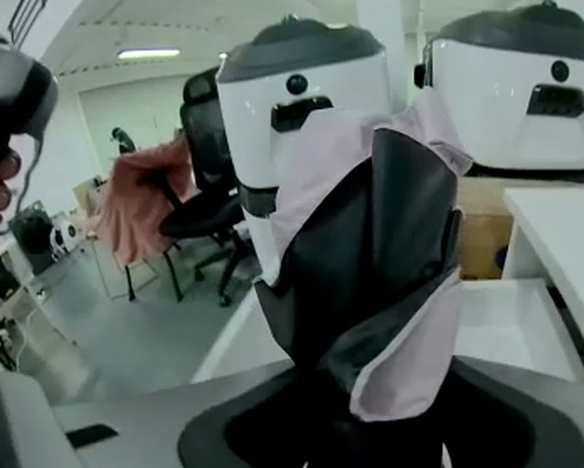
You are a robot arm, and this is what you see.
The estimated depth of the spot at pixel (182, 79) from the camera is 476.4 cm.
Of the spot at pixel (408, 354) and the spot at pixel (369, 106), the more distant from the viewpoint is the spot at pixel (369, 106).
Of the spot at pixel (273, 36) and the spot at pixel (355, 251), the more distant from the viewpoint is the spot at pixel (273, 36).
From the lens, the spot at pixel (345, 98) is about 61.0 cm away.
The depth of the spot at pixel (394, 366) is 6.8 cm.
